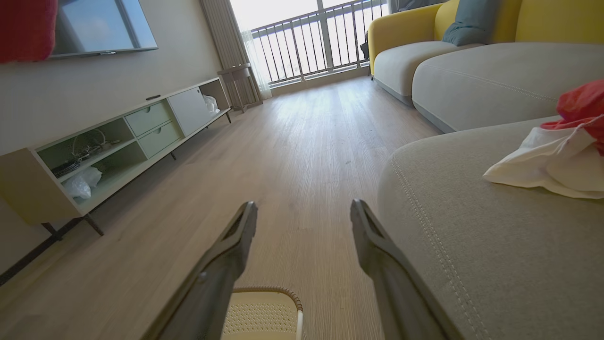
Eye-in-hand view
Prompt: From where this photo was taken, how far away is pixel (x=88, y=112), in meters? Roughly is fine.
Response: 1.47 meters

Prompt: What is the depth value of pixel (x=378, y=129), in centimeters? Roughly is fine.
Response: 151 centimeters

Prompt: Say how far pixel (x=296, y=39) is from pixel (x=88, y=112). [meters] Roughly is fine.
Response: 2.73 meters

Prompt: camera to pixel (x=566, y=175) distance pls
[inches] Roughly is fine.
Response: 9 inches

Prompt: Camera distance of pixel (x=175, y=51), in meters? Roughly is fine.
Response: 2.39 meters

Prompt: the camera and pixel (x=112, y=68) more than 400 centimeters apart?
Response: nope

